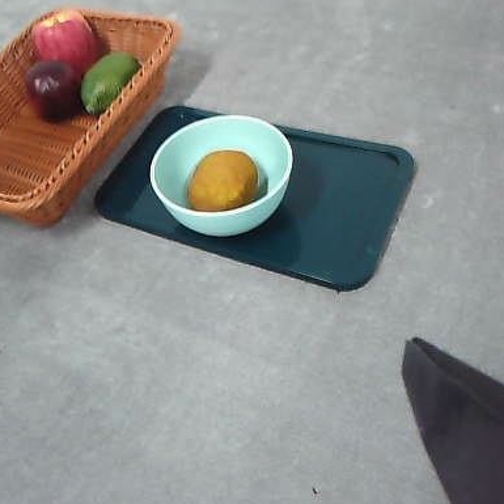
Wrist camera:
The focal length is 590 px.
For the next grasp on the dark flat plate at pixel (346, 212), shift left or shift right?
right
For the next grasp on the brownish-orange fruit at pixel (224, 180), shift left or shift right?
right
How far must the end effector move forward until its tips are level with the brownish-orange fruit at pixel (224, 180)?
approx. 14.4 in
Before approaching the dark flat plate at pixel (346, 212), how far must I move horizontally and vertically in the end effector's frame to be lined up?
5.4 in right / 4.2 in down
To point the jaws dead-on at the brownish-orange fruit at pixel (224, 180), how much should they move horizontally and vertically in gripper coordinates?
1.3 in right / 3.0 in down
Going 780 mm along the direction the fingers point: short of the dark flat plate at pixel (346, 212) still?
no
